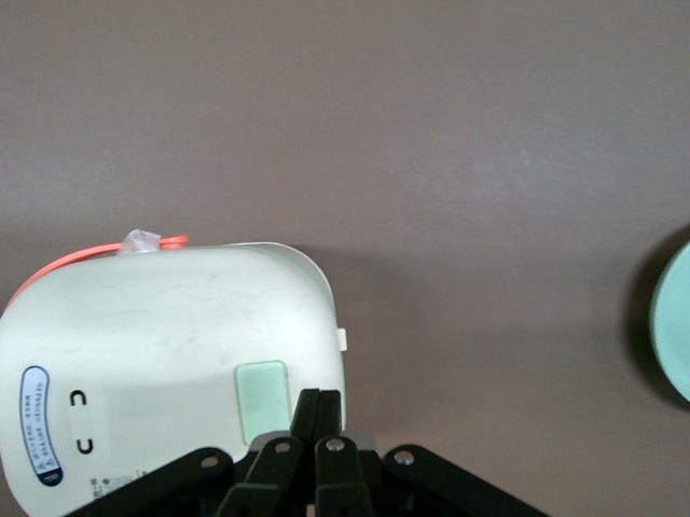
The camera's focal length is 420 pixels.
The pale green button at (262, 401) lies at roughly 21.2 centimeters from the camera.
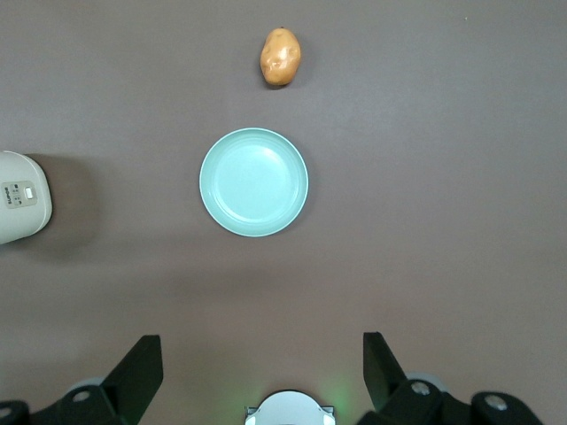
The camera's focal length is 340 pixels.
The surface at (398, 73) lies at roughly 61.0 centimeters from the camera.
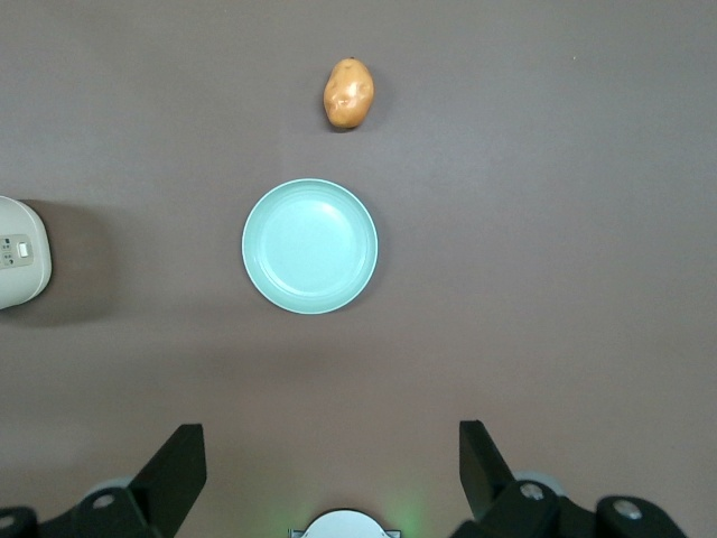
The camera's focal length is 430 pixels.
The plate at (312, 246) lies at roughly 64.5 centimeters from the camera.
